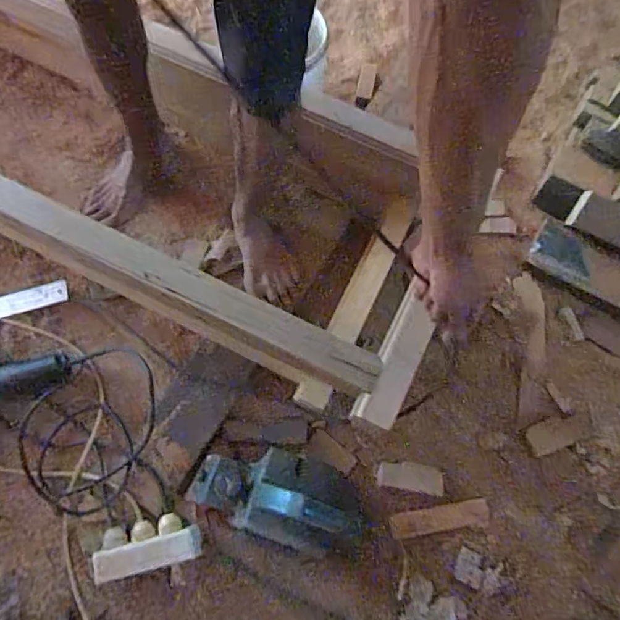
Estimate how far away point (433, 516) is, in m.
0.834
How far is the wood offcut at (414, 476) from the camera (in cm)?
87.0
